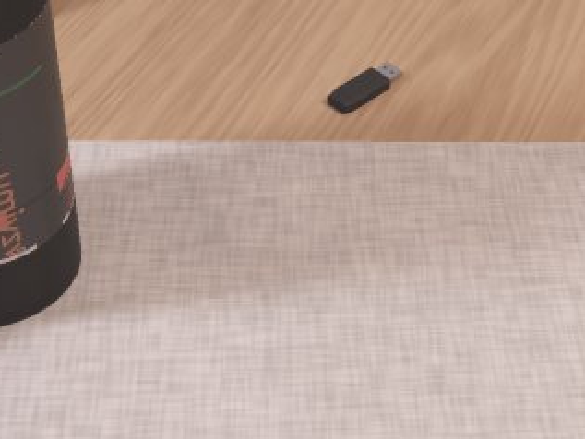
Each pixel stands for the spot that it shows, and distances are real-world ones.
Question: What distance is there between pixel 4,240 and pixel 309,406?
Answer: ~0.151 meters

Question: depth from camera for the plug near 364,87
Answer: ~0.800 meters

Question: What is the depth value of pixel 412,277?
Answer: ~0.707 meters

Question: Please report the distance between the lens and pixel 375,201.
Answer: ~0.745 meters

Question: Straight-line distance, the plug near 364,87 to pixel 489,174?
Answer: ~0.091 meters

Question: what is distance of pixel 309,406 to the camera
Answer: ~0.650 meters

